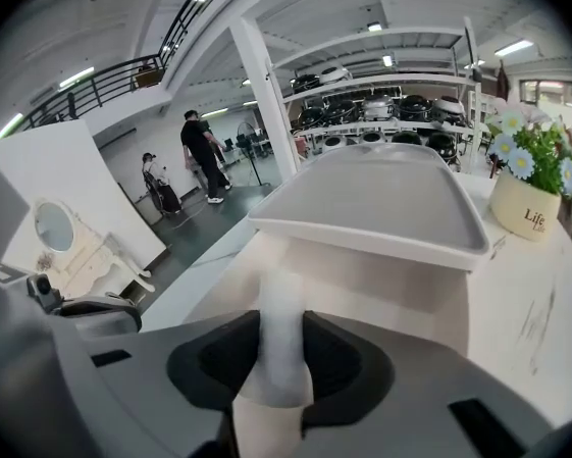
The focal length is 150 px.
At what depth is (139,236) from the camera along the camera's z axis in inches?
58.99

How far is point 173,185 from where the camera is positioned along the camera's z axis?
4001mm

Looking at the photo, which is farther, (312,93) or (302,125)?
(302,125)

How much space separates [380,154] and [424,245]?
0.17 meters

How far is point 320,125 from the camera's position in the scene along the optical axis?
5.155 feet

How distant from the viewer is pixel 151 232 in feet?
5.30

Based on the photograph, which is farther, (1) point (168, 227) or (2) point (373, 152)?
(1) point (168, 227)

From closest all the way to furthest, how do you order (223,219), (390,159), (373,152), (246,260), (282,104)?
(246,260)
(390,159)
(373,152)
(282,104)
(223,219)

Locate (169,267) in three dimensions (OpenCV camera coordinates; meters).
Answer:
(-1.429, 0.466, 1.594)

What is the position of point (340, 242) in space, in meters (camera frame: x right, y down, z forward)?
(0.036, 0.009, 0.101)

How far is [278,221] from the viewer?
12.3cm

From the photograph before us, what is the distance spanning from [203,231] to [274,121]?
1.76m

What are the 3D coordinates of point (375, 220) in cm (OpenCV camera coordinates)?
(6.1, -0.6, 9.6)

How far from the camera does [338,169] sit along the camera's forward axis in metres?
0.19

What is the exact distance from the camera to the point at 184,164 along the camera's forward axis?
13.366 feet

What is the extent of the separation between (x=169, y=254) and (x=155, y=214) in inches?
92.69

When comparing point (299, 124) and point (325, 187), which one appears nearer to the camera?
point (325, 187)

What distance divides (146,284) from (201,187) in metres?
4.14

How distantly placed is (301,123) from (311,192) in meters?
1.93

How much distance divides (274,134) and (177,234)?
2.17 m

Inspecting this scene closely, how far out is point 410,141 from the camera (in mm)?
1178

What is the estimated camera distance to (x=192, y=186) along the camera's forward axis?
4451 millimetres

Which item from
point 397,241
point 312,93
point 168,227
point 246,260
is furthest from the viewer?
point 168,227
